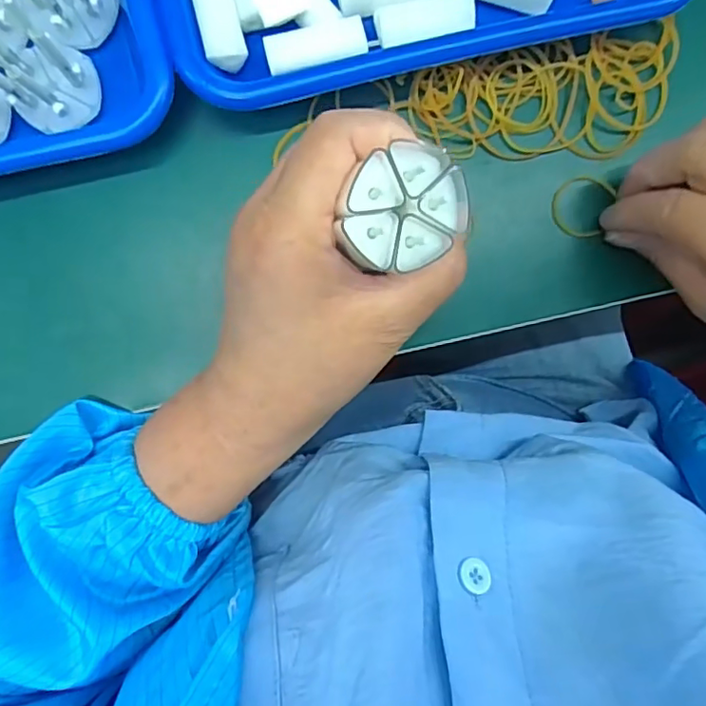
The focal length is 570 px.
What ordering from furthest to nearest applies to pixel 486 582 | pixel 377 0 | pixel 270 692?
pixel 377 0, pixel 486 582, pixel 270 692

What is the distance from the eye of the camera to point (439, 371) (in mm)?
478

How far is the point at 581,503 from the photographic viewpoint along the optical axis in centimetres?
22.9

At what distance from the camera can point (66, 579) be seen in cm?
22.6

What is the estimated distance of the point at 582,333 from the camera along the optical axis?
43.4cm

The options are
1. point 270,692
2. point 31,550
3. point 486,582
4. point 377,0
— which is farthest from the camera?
point 377,0

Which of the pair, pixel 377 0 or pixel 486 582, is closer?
pixel 486 582

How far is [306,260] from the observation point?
189 millimetres

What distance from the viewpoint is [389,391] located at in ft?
1.236

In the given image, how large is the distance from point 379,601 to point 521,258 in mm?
185

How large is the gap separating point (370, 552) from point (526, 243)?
177mm

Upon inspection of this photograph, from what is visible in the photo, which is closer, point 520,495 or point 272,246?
point 272,246

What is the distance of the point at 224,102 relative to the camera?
9.82 inches

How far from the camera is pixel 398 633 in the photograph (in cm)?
17.3

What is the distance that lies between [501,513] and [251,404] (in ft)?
0.342

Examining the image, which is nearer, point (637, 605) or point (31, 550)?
point (637, 605)

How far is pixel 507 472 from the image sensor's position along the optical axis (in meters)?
0.232

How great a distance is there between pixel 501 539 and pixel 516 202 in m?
0.165

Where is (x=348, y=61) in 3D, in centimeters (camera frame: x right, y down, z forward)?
(-0.2, -13.2, 25.7)

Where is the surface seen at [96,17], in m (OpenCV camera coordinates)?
(-0.116, -0.152, 0.260)

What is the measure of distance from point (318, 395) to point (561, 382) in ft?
0.893

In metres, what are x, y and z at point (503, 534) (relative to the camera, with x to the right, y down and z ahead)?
(0.057, 0.069, 0.215)
